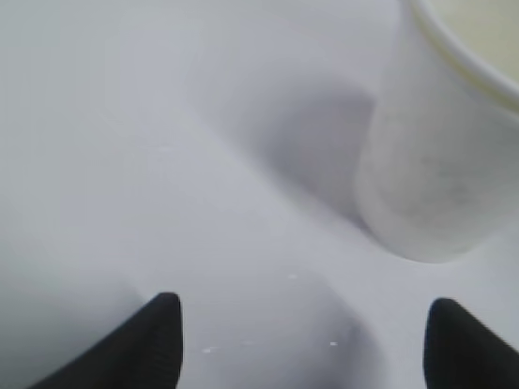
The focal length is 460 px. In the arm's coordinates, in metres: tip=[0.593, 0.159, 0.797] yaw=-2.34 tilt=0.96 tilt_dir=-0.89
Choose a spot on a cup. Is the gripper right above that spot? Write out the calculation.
Cup: pixel (446, 165)
Where the gripper would land: (296, 340)
Gap right in the image ~ 0.031 m
Gap up in the image ~ 0.034 m
Image right, in the arm's axes = (cos(yaw), sin(yaw)) = (cos(-2.34), sin(-2.34)) = (-0.696, -0.718)
Image up, in the arm's axes = (-sin(yaw), cos(yaw)) = (0.718, -0.696)
Move = gap right * image right + gap up * image up = 0.031 * (-0.696, -0.718) + 0.034 * (0.718, -0.696) = (0.003, -0.046) m
New position = tip + move = (0.593, 0.159) + (0.003, -0.046) = (0.596, 0.113) m
Distance to move = sqrt(0.003**2 + (-0.046)**2) = 0.046 m
Lined up (within 0.02 m)? 0.046 >= 0.02, so no
